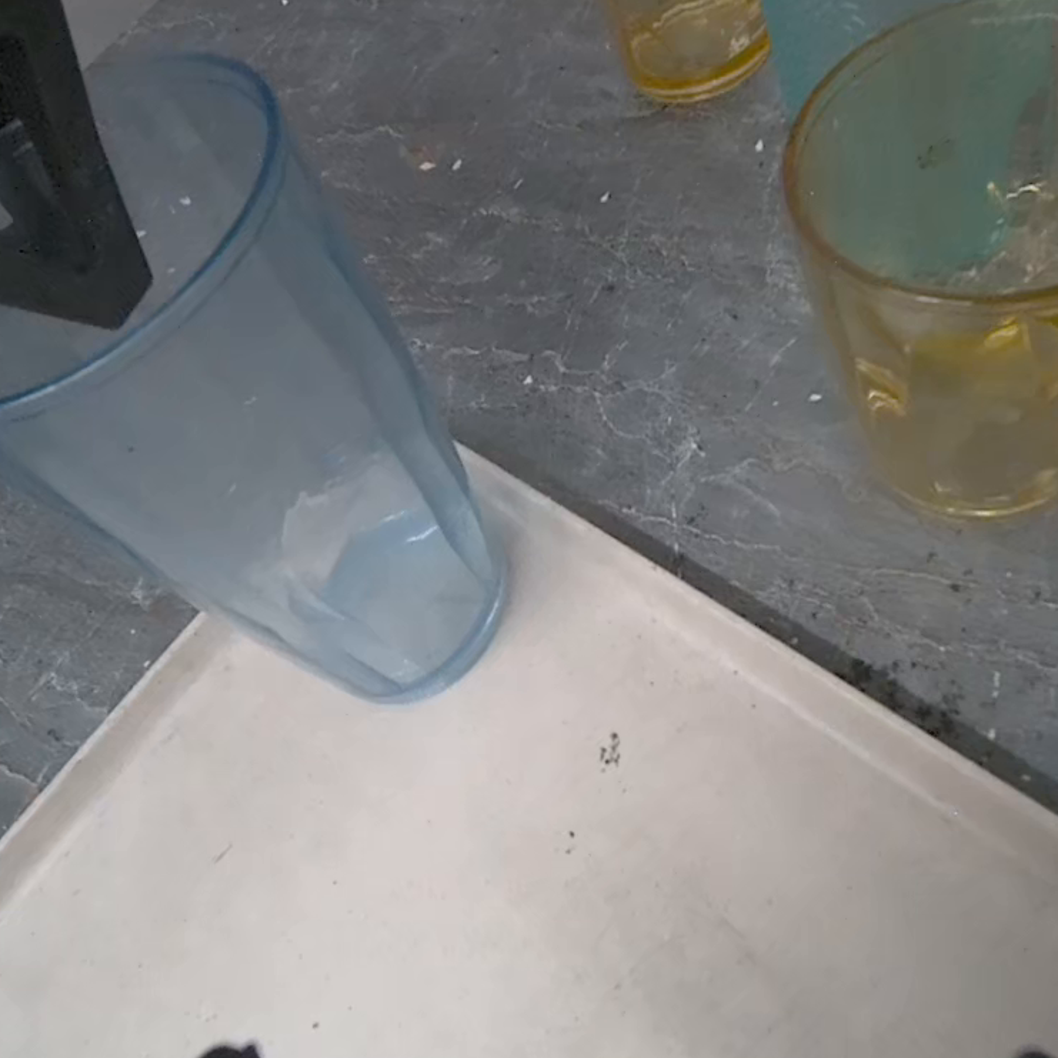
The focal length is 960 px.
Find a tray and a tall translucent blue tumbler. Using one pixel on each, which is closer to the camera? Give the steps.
Tray: at (634, 944), depth ≈ 22.1 cm
Tall translucent blue tumbler: at (234, 431), depth ≈ 16.7 cm
Comparison: 16.7 < 22.1
Closer: tall translucent blue tumbler
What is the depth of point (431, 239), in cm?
36.8
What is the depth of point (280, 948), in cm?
24.4
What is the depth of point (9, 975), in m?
0.262
